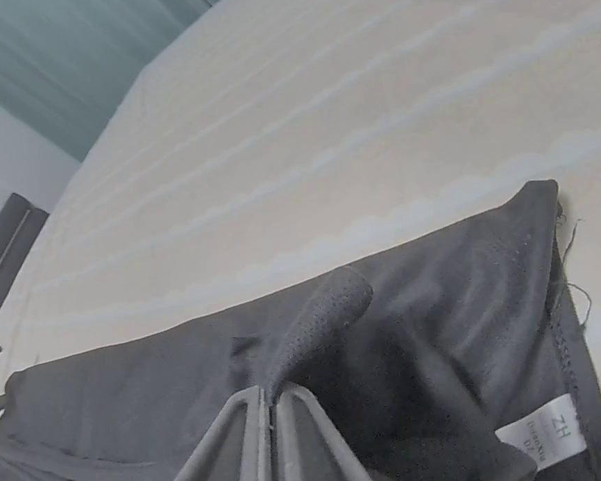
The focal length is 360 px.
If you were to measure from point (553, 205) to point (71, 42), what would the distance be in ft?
7.394

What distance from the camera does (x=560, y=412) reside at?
0.337 ft

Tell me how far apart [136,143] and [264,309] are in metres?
0.605

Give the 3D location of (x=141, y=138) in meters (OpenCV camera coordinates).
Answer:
(-0.318, -0.203, 0.659)

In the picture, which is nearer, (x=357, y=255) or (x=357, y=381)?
(x=357, y=381)

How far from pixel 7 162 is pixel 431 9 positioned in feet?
8.550

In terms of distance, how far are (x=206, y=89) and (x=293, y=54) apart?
0.214 m

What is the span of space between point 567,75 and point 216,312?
0.845ft

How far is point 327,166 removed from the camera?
0.249 m

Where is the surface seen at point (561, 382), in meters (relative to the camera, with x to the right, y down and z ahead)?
(0.090, 0.050, 0.107)

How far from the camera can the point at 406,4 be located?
0.292 meters

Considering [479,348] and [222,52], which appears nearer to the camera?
[479,348]

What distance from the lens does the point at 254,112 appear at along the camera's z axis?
0.373m

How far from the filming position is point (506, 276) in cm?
12.7

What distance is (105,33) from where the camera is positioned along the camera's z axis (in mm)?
1537

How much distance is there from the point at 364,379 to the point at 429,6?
0.301 m

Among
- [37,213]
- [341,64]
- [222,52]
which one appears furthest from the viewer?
[37,213]

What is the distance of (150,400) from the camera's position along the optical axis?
228 millimetres

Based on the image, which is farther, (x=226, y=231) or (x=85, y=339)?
(x=85, y=339)

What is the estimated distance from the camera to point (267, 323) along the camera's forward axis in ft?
0.669

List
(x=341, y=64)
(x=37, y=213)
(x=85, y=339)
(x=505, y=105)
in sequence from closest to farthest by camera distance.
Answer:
(x=505, y=105)
(x=341, y=64)
(x=85, y=339)
(x=37, y=213)

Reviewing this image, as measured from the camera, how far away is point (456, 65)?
21.6 cm

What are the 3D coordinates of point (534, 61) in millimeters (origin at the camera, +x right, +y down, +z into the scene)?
(141, -101, 177)
